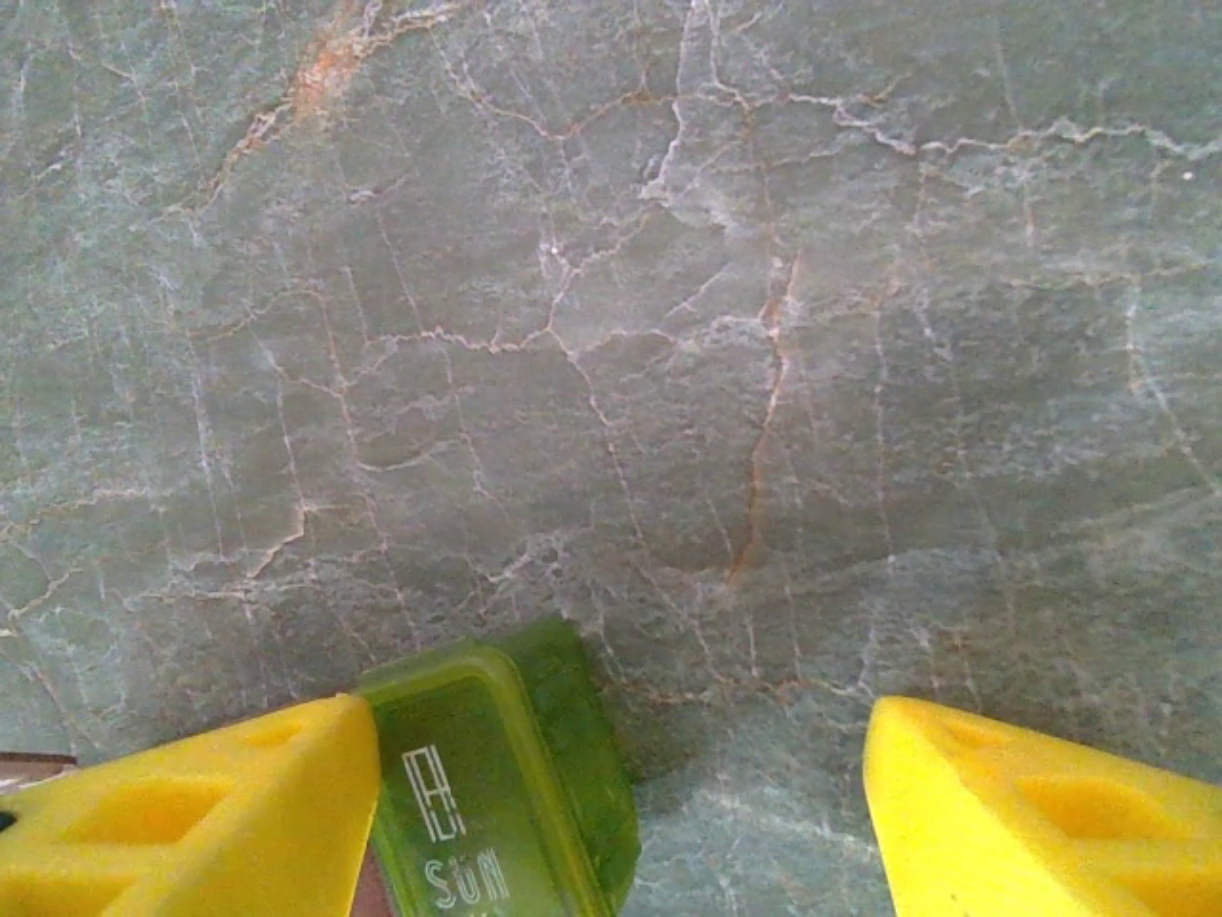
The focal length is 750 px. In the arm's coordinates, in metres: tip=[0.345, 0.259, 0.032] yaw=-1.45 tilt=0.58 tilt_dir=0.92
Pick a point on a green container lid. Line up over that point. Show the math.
Green container lid: pixel (506, 812)
Where the gripper would land: (661, 696)
Error right in the picture ≈ -0.010 m
Error up in the picture ≈ -0.007 m
Picture right, in the arm's axes = (cos(yaw), sin(yaw)) = (cos(-1.45), sin(-1.45)) = (0.121, -0.993)
Picture up, in the arm's axes = (-sin(yaw), cos(yaw)) = (0.993, 0.121)
Move = error right × picture right + error up × picture up = -0.010 × (0.121, -0.993) + (-0.007) × (0.993, 0.121) = (-0.008, 0.009) m
Goal = tip + move = (0.345, 0.259) + (-0.008, 0.009) = (0.337, 0.268) m
Distance to move = √((-0.008)² + 0.009²) = 0.012 m
Already lined up (within 0.02 m)? 0.012 < 0.02, so yes
